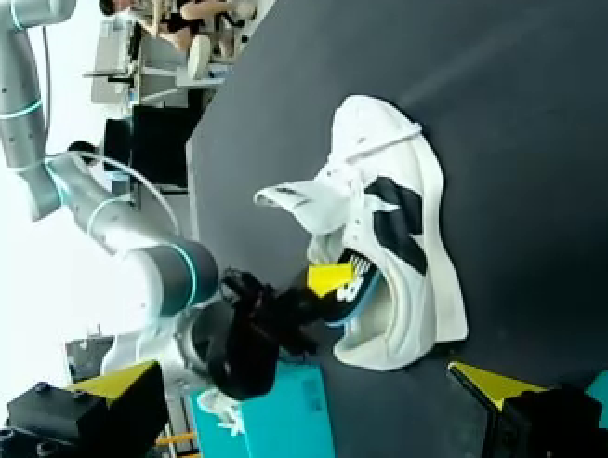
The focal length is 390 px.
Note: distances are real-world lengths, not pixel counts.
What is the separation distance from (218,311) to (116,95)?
11.622ft

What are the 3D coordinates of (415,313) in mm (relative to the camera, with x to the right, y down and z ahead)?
(97, 74, 329)

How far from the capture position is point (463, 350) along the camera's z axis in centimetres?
35.2

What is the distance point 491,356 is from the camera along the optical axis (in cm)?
32.2

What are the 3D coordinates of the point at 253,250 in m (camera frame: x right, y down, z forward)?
(-0.100, 0.043, 0.777)

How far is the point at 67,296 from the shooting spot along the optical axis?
2737 mm

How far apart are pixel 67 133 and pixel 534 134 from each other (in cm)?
367.4

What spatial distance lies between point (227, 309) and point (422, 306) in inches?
7.39

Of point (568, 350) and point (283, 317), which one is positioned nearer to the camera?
point (568, 350)

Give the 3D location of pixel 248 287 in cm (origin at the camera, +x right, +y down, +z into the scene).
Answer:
(-5.3, 5.6, 37.2)

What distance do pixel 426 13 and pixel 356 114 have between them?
0.139 metres

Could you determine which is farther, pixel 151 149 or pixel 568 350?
pixel 151 149

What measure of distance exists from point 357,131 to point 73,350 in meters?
2.780

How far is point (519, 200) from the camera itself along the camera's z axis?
29.7cm

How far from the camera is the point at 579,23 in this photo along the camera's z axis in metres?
0.224

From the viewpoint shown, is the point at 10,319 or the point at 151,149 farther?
the point at 10,319

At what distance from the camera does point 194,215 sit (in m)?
1.165

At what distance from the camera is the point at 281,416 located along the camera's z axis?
0.525m

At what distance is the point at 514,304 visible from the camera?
0.994 feet

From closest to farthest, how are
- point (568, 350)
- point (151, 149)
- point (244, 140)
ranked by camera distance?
point (568, 350) < point (244, 140) < point (151, 149)

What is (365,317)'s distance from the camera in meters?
0.372

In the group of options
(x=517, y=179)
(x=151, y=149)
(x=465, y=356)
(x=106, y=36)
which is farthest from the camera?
(x=106, y=36)
